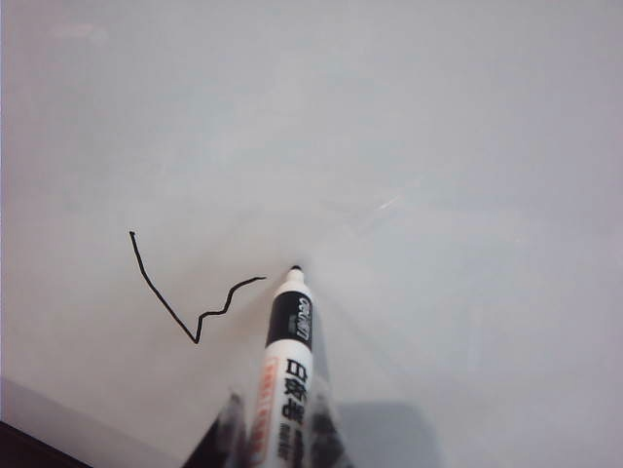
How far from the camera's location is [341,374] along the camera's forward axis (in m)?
0.203

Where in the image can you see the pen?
(283, 370)

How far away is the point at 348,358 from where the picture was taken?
19.9 centimetres
